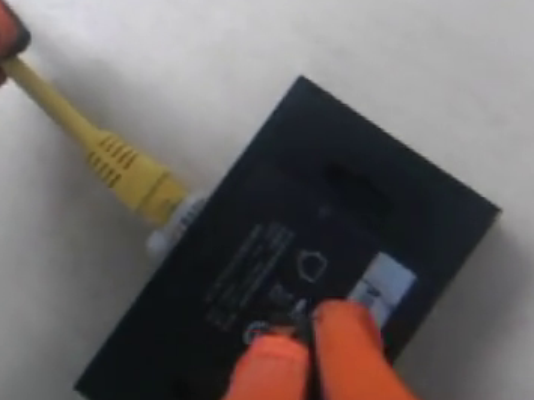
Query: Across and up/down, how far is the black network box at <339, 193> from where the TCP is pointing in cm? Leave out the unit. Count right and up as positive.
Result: [+0.5, +1.7]
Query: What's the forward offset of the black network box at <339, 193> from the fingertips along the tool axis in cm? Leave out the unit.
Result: 3.8
